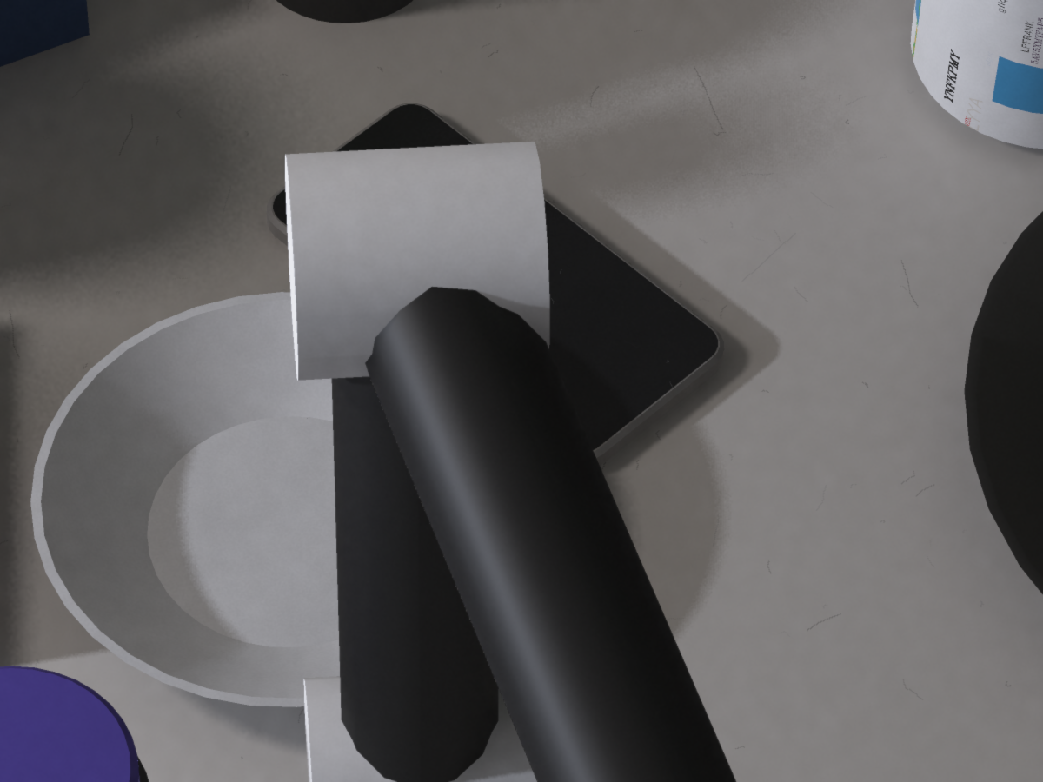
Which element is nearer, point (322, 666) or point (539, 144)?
point (322, 666)

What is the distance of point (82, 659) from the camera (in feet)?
4.295

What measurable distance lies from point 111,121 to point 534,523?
0.494 meters

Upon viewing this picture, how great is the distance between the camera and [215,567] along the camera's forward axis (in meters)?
1.325

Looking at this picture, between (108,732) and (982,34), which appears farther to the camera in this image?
(982,34)

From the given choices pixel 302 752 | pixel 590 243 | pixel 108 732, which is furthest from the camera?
pixel 590 243

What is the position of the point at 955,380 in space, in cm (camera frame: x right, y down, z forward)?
(13.3, -0.3, 137.9)

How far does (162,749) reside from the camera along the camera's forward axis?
129.1 centimetres

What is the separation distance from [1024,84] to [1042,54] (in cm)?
1.6

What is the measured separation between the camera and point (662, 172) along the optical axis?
142.7 centimetres

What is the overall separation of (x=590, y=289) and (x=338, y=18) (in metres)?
0.142

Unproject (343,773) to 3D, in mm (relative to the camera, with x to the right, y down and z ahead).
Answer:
(-44, 95, 1117)

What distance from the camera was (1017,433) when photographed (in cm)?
134.4

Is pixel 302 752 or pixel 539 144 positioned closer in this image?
pixel 302 752

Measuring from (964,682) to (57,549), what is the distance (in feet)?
0.877

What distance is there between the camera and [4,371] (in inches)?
54.06

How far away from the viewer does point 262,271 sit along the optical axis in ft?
4.591

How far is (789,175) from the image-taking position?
142.8 cm

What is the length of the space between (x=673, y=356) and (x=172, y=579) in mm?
170

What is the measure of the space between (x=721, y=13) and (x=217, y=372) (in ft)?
0.741

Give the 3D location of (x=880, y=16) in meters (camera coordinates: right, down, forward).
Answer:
(0.117, -0.123, 1.470)

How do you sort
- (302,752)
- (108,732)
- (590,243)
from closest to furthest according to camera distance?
(108,732) < (302,752) < (590,243)

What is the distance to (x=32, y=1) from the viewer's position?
1.431 m
